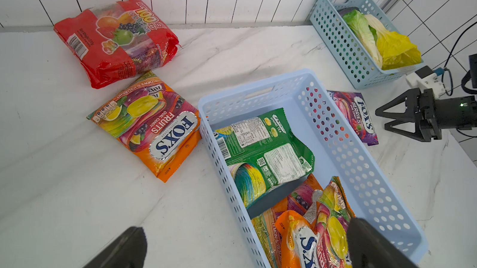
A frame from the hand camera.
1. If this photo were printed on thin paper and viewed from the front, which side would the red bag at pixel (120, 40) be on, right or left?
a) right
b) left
b)
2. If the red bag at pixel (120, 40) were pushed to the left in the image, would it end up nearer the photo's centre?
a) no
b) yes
a)
